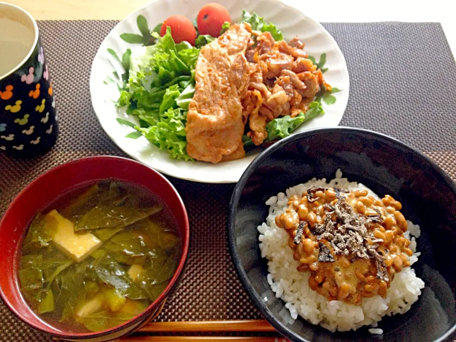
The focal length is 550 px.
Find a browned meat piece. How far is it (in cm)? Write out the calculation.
Pixel: (219, 98)
Edge pixels: (209, 160), (233, 24)
Size in the image = √((233 - 209)² + (160 - 24)²) = 138 px
Real size ≈ 11.0 cm
Depth = focal length × real size / size in the image = 550 × 11.0 / 138 = 43.8 cm
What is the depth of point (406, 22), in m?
0.554
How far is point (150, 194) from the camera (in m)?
0.362
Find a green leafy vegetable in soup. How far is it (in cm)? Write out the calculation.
Pixel: (98, 257)
Edge pixels: (27, 301), (169, 213)
Size in the image = √((169 - 27)² + (301 - 213)²) = 167 px
Real size ≈ 10.4 cm
Depth = focal length × real size / size in the image = 550 × 10.4 / 167 = 34.3 cm
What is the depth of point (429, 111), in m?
0.480
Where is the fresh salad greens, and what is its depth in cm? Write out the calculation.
Pixel: (175, 85)
Edge pixels: (122, 81), (335, 99)
Size in the image = √((335 - 122)² + (99 - 81)²) = 214 px
Real size ≈ 18.0 cm
Depth = focal length × real size / size in the image = 550 × 18.0 / 214 = 46.3 cm
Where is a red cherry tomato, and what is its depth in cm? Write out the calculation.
Pixel: (212, 19)
Edge pixels: (199, 33), (223, 6)
Size in the image = √((223 - 199)² + (33 - 6)²) = 36 px
Real size ≈ 3.2 cm
Depth = focal length × real size / size in the image = 550 × 3.2 / 36 = 48.9 cm
